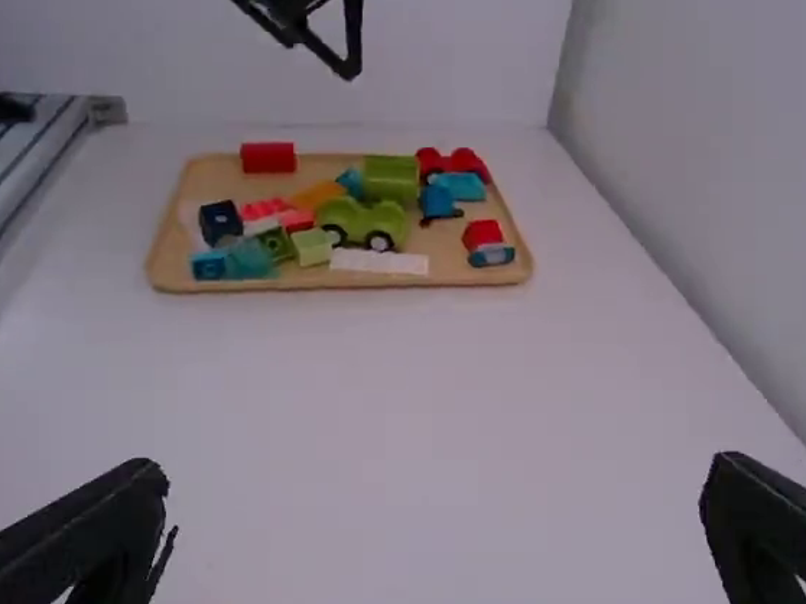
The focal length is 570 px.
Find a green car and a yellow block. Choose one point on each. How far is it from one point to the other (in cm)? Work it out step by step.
Green car: at (379, 227), depth: about 57.9 cm
Yellow block: at (324, 191), depth: about 63.5 cm
Difference in the image plane: about 8.1 cm
Depth difference = 63.5 - 57.9 = 5.6 cm
Distance = sqrt(difference in the image plane^2 + depth difference^2) = sqrt(8.1^2 + 5.6^2) = 9.8 cm
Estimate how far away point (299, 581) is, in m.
0.326
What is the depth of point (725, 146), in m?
0.552
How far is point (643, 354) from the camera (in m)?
0.507
